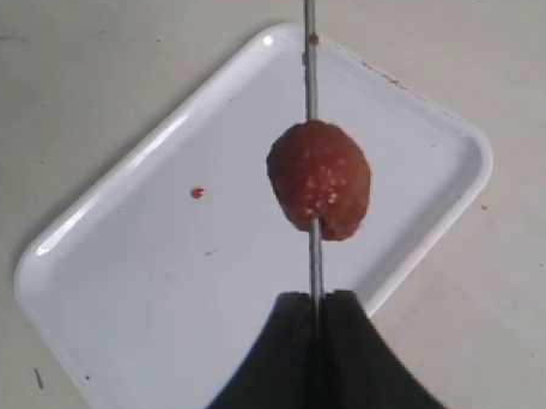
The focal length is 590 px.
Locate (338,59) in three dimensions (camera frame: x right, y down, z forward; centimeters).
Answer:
(4.4, -9.8, 39.2)

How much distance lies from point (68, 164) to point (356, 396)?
0.383 metres

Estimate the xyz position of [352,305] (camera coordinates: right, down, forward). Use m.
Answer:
(0.015, 0.019, 0.109)

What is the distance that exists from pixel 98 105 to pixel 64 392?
20.2 cm

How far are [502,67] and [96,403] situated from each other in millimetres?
311

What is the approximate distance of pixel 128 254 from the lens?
378 millimetres

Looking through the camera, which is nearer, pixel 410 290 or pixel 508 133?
pixel 410 290

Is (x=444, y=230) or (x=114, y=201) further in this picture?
(x=114, y=201)

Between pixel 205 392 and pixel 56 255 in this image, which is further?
pixel 56 255

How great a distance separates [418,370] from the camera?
0.992 ft

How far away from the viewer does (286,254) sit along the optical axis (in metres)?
0.347

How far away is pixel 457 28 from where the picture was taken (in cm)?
38.5

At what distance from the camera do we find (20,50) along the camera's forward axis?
0.493 m

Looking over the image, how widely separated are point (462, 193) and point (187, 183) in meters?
0.174

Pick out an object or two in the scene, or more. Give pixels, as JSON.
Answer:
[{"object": "skewer", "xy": [311, 77]}]

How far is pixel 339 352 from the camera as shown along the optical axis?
0.092 m

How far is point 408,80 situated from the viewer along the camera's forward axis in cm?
37.8

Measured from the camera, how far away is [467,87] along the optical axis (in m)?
0.364
